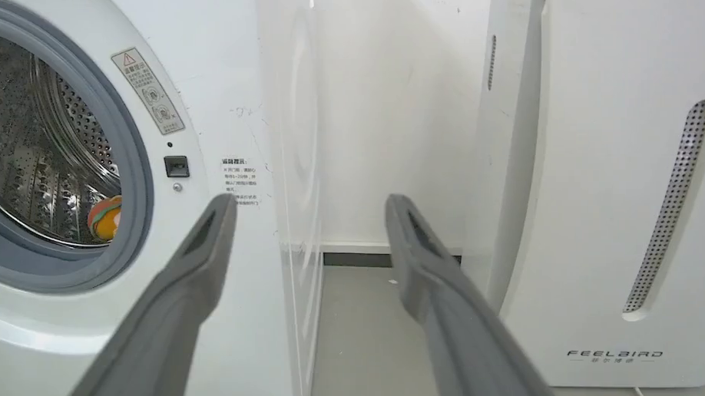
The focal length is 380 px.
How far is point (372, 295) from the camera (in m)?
0.901
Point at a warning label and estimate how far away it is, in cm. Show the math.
Pixel: (130, 61)
Opposite edges: (122, 52), (176, 130)
Size in pixels = sqrt((176 - 122)^2 + (130 - 52)^2) = 95 px
Physical size: about 8.2 cm
Distance from the camera = focal length * physical size / size in pixels = 380 * 8.2 / 95 = 32.8 cm
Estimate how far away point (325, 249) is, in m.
1.006
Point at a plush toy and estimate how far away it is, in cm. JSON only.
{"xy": [106, 212], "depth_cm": 62.4}
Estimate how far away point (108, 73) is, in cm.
34.5
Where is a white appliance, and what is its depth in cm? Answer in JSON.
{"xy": [61, 50], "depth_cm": 34.0}
